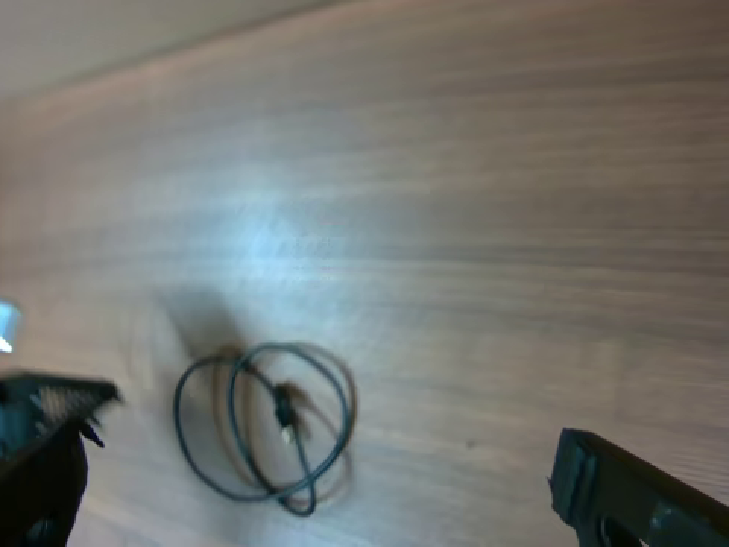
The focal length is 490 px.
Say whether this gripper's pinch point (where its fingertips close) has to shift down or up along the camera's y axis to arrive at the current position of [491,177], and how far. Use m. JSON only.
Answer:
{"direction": "up", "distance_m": 0.107}

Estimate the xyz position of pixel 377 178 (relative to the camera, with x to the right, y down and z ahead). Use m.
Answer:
(0.010, -0.080, 0.417)

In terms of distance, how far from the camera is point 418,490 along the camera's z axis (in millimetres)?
391

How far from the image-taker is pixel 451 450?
38.1cm

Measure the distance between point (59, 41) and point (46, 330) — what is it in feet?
1.16

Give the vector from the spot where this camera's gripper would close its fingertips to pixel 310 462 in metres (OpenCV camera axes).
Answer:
(-0.041, 0.133, 0.339)

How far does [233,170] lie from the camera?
0.48 meters

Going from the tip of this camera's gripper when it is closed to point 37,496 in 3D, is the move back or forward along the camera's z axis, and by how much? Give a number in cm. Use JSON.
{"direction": "back", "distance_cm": 1.9}

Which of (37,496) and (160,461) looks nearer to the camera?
(37,496)

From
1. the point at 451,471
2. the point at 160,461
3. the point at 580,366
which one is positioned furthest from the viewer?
the point at 160,461

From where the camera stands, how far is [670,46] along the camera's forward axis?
332mm

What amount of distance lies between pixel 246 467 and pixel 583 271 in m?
0.34

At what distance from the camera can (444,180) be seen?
1.288ft

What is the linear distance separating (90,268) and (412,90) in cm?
43.5

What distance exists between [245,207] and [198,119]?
0.391 feet

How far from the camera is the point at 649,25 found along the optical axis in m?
0.34

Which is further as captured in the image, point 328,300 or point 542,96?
point 328,300

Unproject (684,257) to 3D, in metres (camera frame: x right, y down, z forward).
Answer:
(0.201, -0.010, 0.324)

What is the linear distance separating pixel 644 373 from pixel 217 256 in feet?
1.23

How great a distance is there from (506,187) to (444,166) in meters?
0.05

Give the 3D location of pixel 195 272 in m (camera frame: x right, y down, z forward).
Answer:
(-0.177, -0.001, 0.502)

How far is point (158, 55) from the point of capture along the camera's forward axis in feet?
1.77

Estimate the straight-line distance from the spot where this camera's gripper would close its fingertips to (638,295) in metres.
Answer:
0.30

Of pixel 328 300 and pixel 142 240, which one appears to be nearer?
pixel 328 300

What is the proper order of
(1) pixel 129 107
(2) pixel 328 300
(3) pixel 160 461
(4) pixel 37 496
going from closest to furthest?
1. (4) pixel 37 496
2. (2) pixel 328 300
3. (3) pixel 160 461
4. (1) pixel 129 107

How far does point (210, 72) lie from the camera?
0.50 meters

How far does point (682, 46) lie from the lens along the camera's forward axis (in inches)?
12.97
